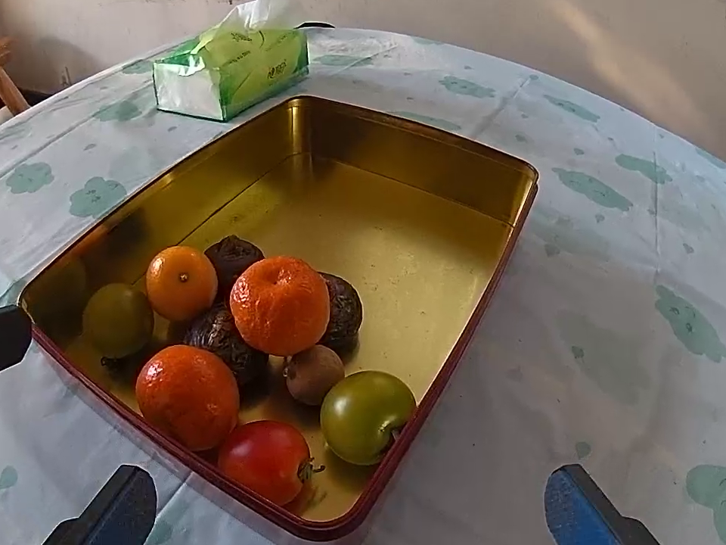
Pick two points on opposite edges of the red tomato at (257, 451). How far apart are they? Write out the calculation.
True span ~ 3.2 cm
Opposite edges: (228, 436), (308, 477)
Apparent span = sqrt((308 - 228)**2 + (477 - 436)**2) = 90 px
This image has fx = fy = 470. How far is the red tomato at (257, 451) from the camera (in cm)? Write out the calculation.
Distance from the camera = focal length * true span / apparent span = 470 * 3.2 / 90 = 16.7 cm
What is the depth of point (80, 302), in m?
0.21
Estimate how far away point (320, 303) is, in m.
0.18
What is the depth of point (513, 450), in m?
0.19
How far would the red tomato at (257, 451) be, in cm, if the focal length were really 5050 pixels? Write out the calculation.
Distance from the camera = focal length * true span / apparent span = 5050 * 3.2 / 90 = 179.6 cm
